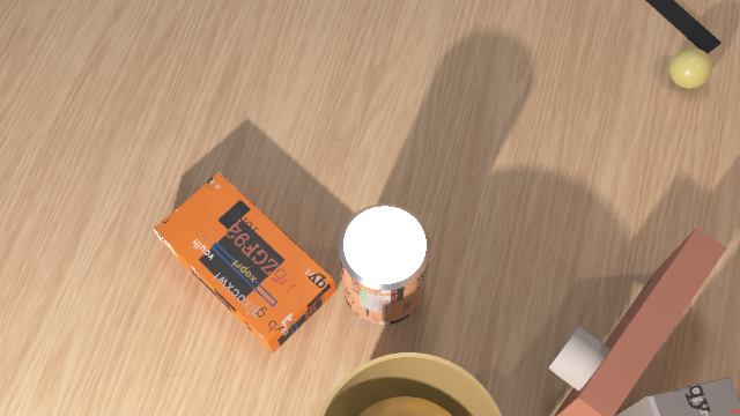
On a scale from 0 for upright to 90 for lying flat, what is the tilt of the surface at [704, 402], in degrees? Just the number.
90

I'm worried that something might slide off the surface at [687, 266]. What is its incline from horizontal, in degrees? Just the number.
0

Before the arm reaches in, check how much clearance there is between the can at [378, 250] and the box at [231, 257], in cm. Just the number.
0.7

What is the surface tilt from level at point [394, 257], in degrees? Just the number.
0

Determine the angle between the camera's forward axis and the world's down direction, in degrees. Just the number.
23

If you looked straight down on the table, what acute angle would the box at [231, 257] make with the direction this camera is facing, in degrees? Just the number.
45

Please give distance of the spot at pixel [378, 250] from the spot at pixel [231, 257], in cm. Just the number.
14.9

